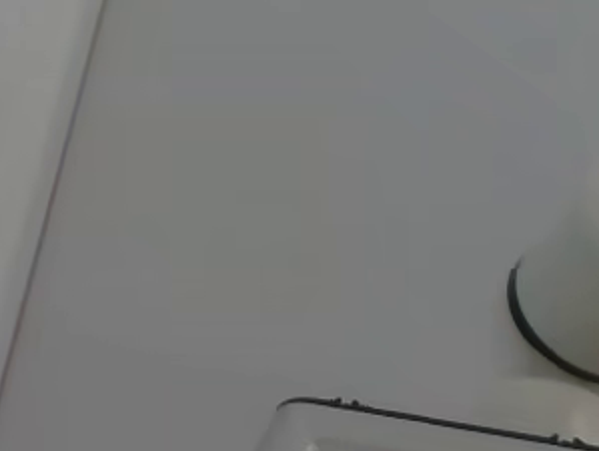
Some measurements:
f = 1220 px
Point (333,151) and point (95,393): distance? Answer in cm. Approximately 22.4 cm
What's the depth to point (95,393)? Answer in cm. Approximately 79.3 cm
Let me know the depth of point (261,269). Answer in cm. Approximately 79.7 cm
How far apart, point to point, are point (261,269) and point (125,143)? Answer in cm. Approximately 12.9 cm
